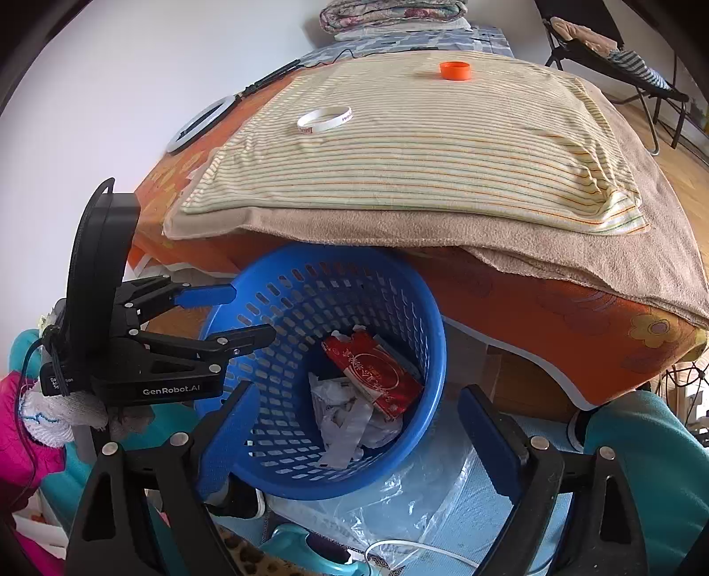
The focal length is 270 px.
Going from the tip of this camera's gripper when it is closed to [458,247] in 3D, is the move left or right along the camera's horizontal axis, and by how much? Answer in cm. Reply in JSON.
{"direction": "right", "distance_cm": 6.6}

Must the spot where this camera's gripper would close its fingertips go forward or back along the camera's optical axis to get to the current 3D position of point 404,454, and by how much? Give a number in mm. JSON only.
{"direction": "forward", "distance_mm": 35}

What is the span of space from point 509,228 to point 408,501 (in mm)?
394

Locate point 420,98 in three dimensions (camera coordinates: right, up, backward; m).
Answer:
(0.079, 0.262, -0.259)

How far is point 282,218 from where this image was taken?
219 mm

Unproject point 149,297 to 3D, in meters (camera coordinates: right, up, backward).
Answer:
(-0.156, 0.008, -0.162)

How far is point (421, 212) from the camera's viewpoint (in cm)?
18.2

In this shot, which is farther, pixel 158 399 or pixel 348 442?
pixel 348 442

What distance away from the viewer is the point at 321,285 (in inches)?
13.29

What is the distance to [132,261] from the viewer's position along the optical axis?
618 mm

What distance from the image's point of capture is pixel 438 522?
0.313 m

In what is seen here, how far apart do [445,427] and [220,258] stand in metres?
0.438

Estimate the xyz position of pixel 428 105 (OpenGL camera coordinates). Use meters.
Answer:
(0.084, 0.235, -0.245)

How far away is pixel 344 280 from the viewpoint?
0.325m

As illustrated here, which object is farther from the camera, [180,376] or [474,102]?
[474,102]

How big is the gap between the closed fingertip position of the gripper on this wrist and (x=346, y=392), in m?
0.273

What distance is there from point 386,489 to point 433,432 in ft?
0.380

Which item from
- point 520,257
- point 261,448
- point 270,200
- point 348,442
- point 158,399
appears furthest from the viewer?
point 348,442

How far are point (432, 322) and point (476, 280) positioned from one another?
54 mm

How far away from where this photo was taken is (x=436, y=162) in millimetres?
198

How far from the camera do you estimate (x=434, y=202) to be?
175mm

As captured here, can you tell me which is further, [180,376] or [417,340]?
[417,340]

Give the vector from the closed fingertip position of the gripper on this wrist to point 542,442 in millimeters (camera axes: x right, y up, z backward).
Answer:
(59, -7, 64)

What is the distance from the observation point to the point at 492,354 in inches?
15.67

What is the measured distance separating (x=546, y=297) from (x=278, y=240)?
0.264 m

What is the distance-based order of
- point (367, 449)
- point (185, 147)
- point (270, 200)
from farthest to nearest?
point (185, 147) > point (367, 449) > point (270, 200)

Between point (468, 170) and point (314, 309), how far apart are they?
0.267 metres
